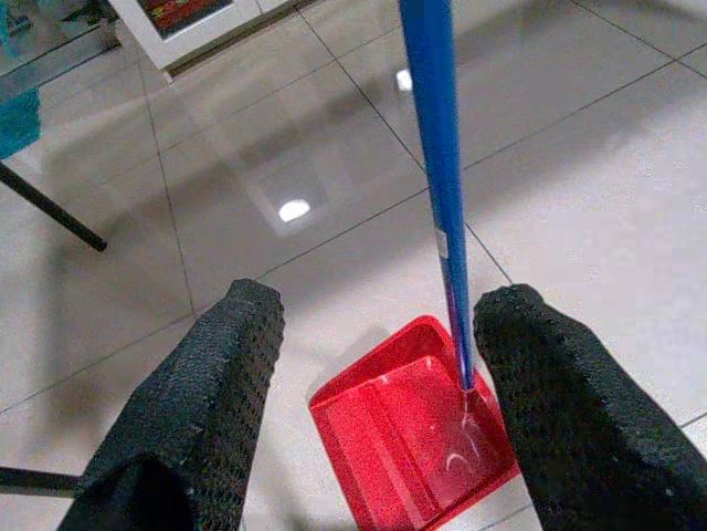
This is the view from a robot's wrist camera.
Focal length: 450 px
Give the depth of pixel [359, 447] relative to the camera. No need to be exact. Use a full sentence.
Answer:
Measured from the camera, pixel [359, 447] is 679 mm away.
What distance is pixel [339, 502] from the camera at? No need to be exact. Use a full sentence.
Answer:
Judging by eye, pixel [339, 502] is 656 mm from the camera.
In terms of distance to the camera, which is greater: pixel [594, 501] or pixel [129, 347]? Use a full sentence.
Answer:
Between pixel [594, 501] and pixel [129, 347], the one lying at greater depth is pixel [129, 347].
Estimate the camera's range to pixel [380, 120]. No need to be exact. Use a full sentence.
Answer:
In this image, the depth of pixel [380, 120] is roughly 1016 mm.
depth of pixel [159, 333]
No need to be exact. Use a full sentence.
Answer:
The picture puts pixel [159, 333] at a depth of 896 mm.
Estimate the camera's range to pixel [7, 433]. No need to be exact. Use a full sentence.
Answer:
The range from the camera to pixel [7, 433] is 887 mm.
I'm wondering how far pixel [339, 502] is from pixel [159, 333]. No need to be exact. Use a full sentence.
Answer:
Measured in 3D, the distance from pixel [159, 333] to pixel [339, 502] is 489 mm.
